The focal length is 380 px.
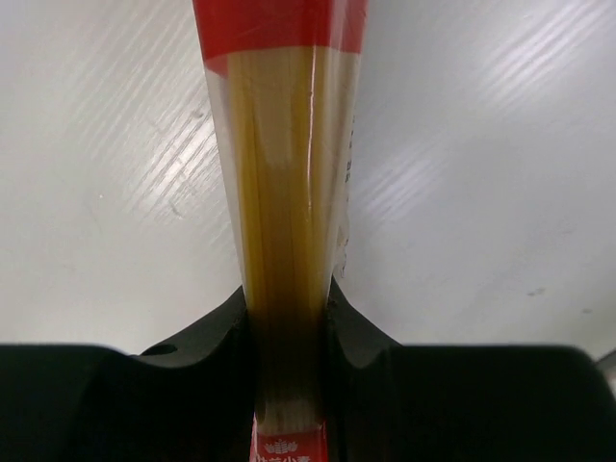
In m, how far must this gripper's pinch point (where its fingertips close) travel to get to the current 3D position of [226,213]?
0.064

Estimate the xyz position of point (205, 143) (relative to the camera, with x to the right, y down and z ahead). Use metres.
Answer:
(-0.049, -0.043, 0.179)

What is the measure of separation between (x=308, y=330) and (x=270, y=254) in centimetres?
2.4

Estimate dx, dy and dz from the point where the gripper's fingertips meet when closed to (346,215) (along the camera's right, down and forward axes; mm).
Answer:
(25, -27, 45)

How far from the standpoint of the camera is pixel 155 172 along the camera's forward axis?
7.22 inches

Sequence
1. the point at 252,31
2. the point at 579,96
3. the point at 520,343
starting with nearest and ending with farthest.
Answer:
1. the point at 252,31
2. the point at 579,96
3. the point at 520,343

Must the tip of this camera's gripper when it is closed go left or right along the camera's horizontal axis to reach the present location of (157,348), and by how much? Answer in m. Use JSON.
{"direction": "left", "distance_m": 0.025}

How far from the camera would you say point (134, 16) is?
0.506ft

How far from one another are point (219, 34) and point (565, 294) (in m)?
0.241

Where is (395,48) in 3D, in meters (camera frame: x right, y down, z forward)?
(0.038, -0.081, 0.164)

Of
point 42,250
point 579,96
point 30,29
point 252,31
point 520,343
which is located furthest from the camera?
point 520,343

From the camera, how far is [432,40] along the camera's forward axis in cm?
16.4

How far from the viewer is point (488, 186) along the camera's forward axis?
0.638 feet

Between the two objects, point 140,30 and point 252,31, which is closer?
point 252,31

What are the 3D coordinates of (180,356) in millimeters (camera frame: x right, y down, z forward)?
(-23, 22, 69)

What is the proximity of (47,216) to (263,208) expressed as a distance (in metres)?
0.155

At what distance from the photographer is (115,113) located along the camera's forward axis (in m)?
0.170

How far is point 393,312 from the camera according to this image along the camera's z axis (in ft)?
0.747

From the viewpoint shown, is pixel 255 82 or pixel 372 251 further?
pixel 372 251

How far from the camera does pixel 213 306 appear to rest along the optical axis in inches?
8.65

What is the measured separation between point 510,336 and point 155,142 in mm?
238

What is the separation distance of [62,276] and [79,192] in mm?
53

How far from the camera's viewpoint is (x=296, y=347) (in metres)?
0.104

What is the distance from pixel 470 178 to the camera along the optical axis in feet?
0.631

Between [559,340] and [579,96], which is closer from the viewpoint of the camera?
[579,96]

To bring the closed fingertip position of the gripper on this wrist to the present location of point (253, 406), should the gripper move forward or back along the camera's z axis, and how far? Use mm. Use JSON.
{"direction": "back", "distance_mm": 40}

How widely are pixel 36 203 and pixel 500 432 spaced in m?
0.221
